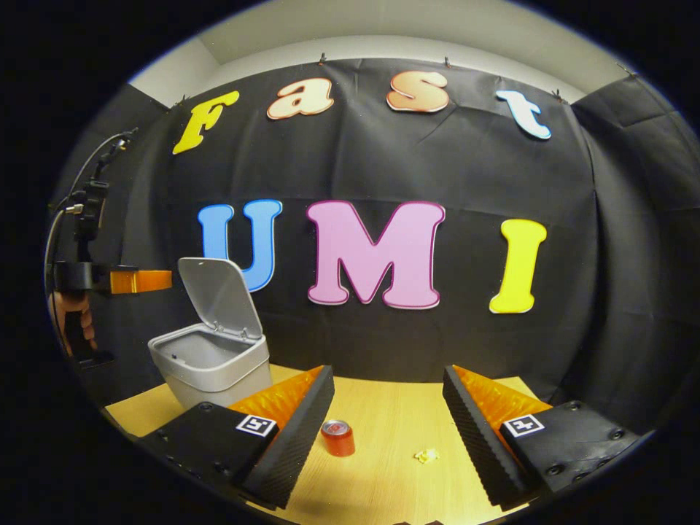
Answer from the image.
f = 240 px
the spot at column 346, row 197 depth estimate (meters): 0.583
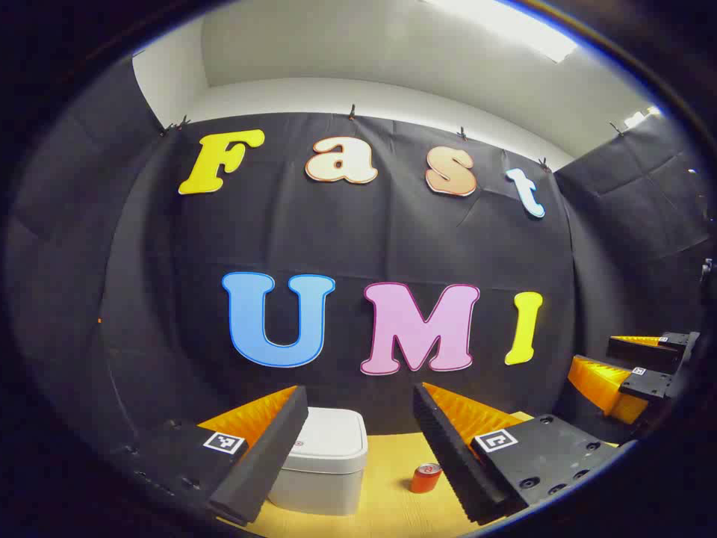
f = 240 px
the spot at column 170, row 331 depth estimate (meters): 0.602
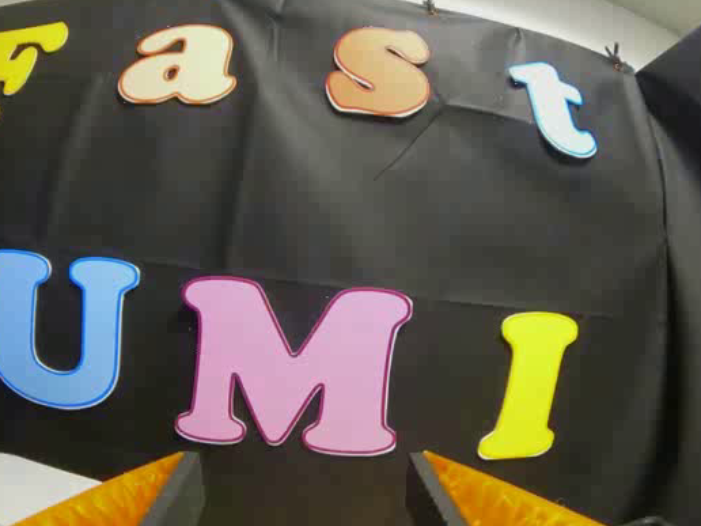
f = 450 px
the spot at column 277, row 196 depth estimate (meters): 0.680
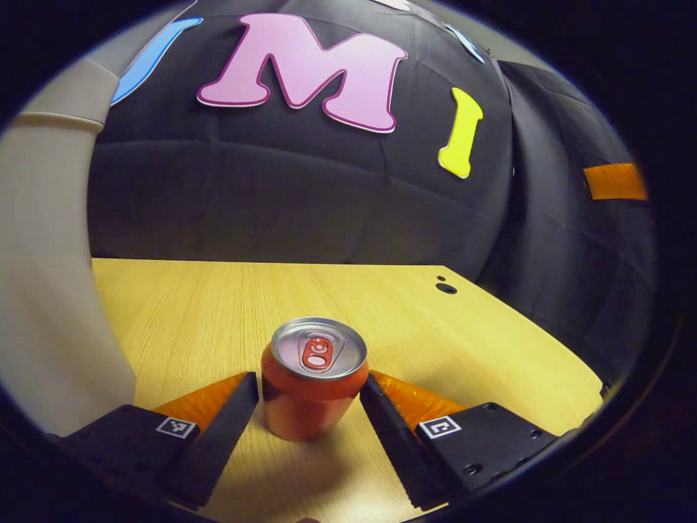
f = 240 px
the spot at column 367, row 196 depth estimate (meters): 0.447
